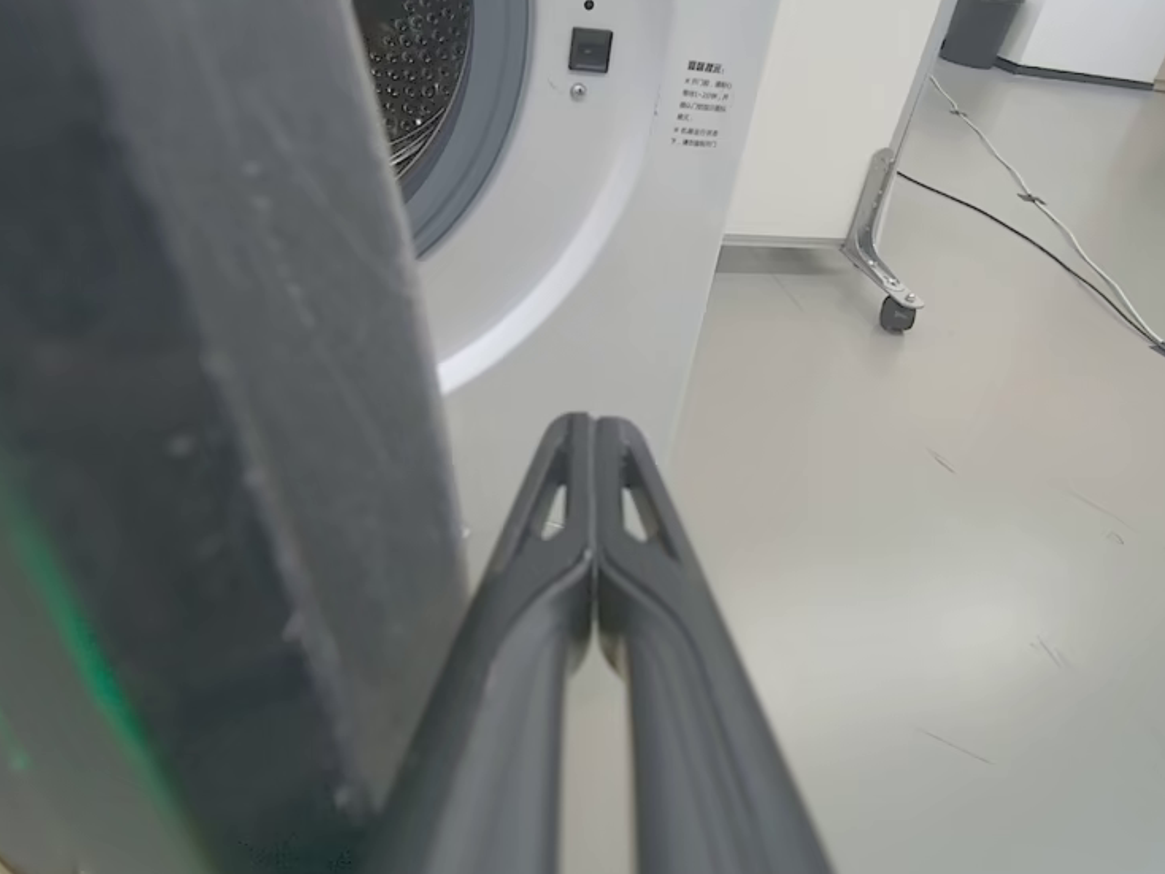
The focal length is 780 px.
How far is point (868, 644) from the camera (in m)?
0.70
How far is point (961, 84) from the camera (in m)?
2.87
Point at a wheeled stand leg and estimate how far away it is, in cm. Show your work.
Pixel: (862, 240)
Edges: (865, 182), (892, 332)
Apparent size = sqrt((892 - 865)^2 + (332 - 182)^2) = 152 px
True size: about 24.8 cm
Depth = focal length * true size / apparent size = 780 * 24.8 / 152 = 127.3 cm
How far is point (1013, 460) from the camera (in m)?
0.98
